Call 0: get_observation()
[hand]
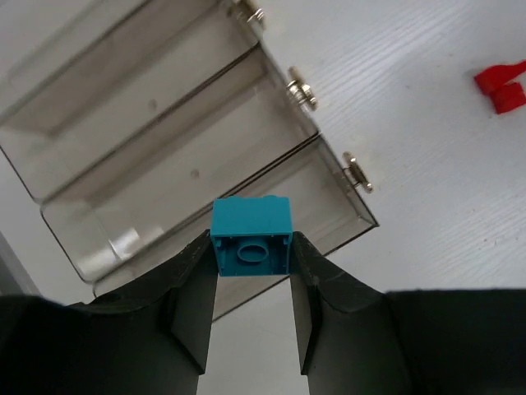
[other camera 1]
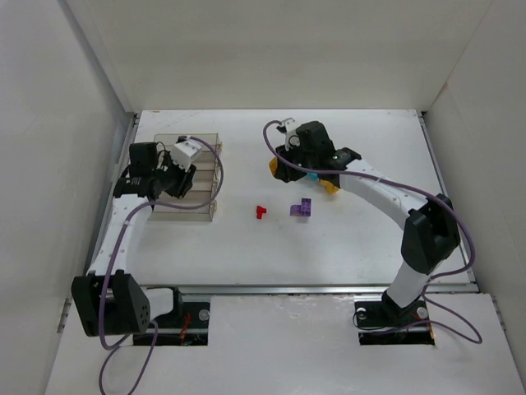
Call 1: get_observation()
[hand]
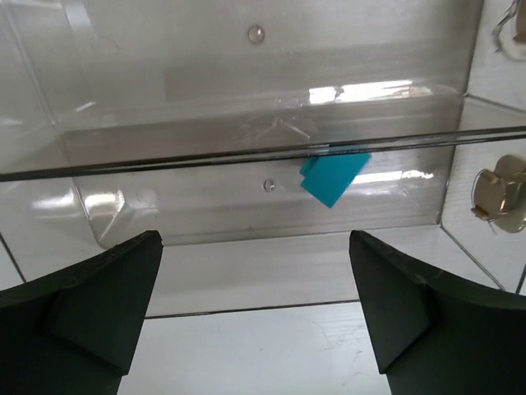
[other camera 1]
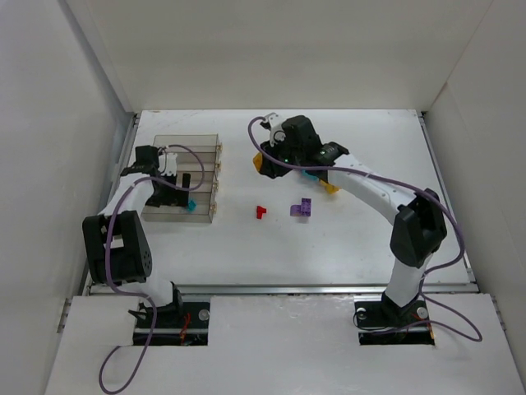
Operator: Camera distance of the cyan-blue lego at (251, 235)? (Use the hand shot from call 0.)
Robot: 122 mm.
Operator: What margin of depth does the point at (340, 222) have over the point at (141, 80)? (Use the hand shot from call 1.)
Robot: 43 mm.
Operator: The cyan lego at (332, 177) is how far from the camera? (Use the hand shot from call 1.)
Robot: 164 mm.
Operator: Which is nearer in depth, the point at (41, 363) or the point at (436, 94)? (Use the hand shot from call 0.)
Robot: The point at (41, 363).
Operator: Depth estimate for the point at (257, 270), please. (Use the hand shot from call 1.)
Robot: 219 mm.
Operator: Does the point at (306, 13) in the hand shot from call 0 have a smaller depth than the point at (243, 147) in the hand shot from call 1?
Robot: No.
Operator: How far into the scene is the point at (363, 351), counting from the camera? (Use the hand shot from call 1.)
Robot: 262 mm.
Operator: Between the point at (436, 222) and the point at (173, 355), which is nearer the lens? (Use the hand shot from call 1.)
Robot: The point at (436, 222).
